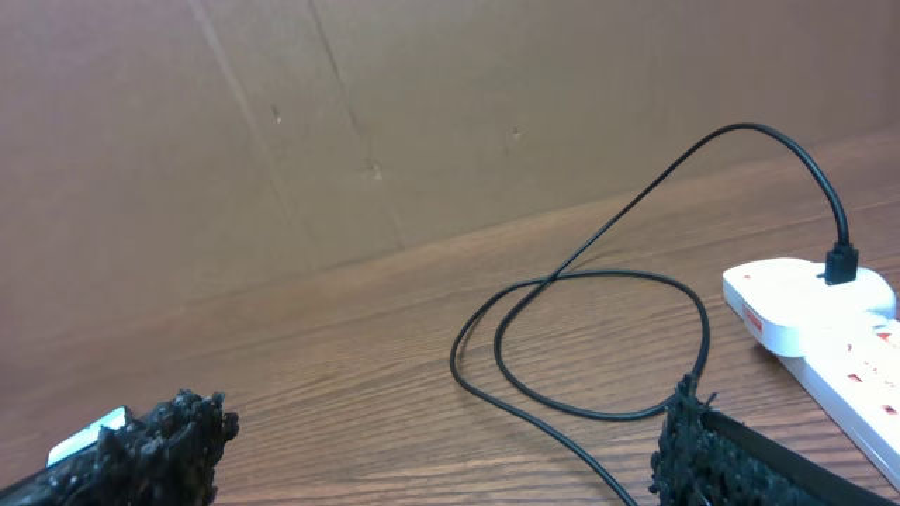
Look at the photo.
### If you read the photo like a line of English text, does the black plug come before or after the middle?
after

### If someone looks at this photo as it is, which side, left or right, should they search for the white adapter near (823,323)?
right

